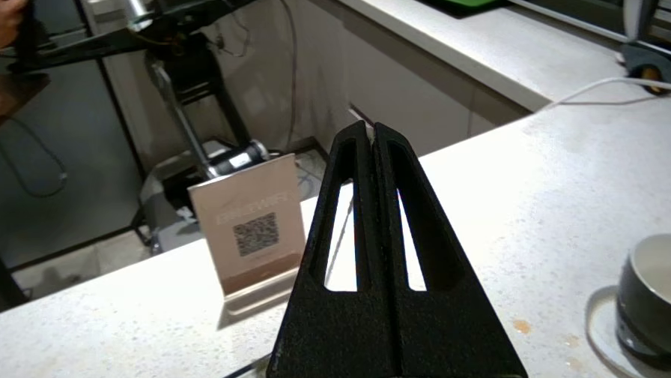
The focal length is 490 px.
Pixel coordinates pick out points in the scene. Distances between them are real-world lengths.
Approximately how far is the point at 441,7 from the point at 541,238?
76.5 cm

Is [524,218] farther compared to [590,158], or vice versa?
[590,158]

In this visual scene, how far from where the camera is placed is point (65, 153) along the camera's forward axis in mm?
1573

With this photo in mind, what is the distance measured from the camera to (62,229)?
1718 mm

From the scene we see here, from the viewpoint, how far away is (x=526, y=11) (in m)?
1.087

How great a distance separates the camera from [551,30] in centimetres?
99.6

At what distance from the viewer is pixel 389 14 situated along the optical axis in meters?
1.149

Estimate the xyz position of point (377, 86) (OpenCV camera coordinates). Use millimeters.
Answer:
(119, -289, 1375)

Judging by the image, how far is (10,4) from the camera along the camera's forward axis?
748 millimetres

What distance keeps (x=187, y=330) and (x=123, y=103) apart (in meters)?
1.315

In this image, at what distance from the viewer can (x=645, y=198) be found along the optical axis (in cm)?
60.4

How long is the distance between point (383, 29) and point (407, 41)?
4.31 inches

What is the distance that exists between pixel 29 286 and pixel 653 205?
1.755 metres

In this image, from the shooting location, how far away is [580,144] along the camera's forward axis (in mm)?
695

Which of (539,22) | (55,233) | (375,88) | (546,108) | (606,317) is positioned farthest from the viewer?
(55,233)

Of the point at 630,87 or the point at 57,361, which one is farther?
the point at 630,87

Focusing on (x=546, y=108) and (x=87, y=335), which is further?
(x=546, y=108)

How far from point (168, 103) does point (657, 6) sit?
114.9cm

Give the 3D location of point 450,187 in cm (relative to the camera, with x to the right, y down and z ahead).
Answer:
(15.1, -0.2, 64.4)

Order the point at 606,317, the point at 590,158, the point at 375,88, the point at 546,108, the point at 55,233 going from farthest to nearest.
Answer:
the point at 55,233, the point at 375,88, the point at 546,108, the point at 590,158, the point at 606,317

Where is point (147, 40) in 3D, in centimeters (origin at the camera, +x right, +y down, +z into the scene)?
(-47.6, -37.4, 121.2)

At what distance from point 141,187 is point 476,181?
4.659 ft

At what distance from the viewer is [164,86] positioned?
4.272ft
